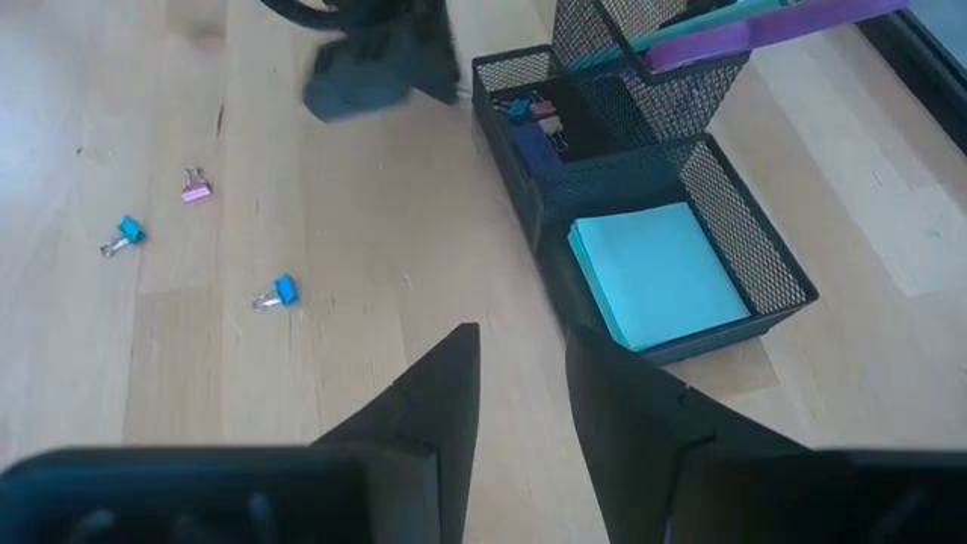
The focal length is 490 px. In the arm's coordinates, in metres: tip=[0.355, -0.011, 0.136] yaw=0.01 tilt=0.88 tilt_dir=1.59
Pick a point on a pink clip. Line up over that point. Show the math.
Pink clip: pixel (194, 188)
Spot straight below the gripper: (508, 458)
Error right in the picture ~ -0.188 m
Error up in the picture ~ 0.151 m
Picture right, in the arm's axes = (cos(yaw), sin(yaw)) = (cos(0.01), sin(0.01)) = (1.000, 0.010)
Picture up, in the arm's axes = (-sin(yaw), cos(yaw)) = (-0.010, 1.000)
Move = error right * picture right + error up * picture up = -0.188 * (1.000, 0.010) + 0.151 * (-0.010, 1.000) = (-0.190, 0.149) m
New position = tip + move = (0.355, -0.011) + (-0.190, 0.149) = (0.165, 0.138) m
Length of the move = sqrt((-0.190)**2 + 0.149**2) = 0.241 m
Lined up already (within 0.02 m)? 0.241 >= 0.02, so no
